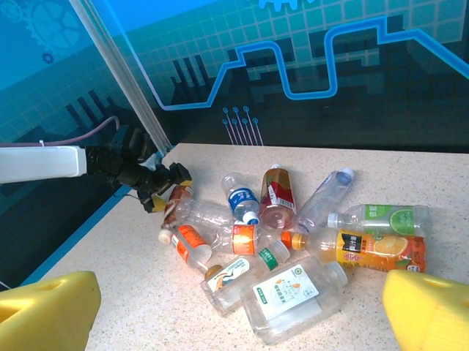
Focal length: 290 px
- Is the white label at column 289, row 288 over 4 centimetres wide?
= yep
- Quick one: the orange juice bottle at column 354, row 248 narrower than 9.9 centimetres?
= yep
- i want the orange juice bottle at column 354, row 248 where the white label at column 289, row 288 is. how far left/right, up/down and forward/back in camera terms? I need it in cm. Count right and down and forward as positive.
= [-10.4, +5.8, -0.9]
